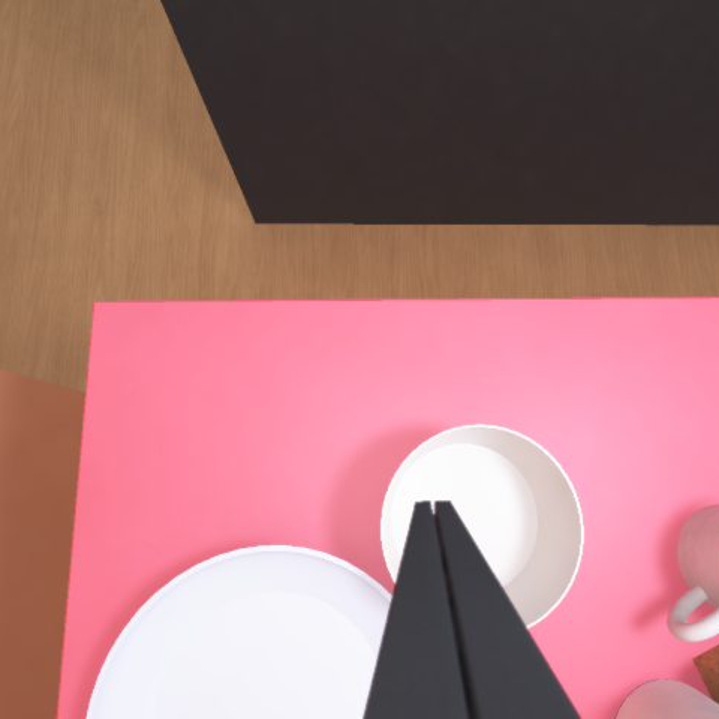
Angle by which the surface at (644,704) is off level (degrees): 90
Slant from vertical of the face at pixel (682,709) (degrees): 0
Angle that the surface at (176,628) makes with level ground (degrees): 28
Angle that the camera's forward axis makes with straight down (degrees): 12
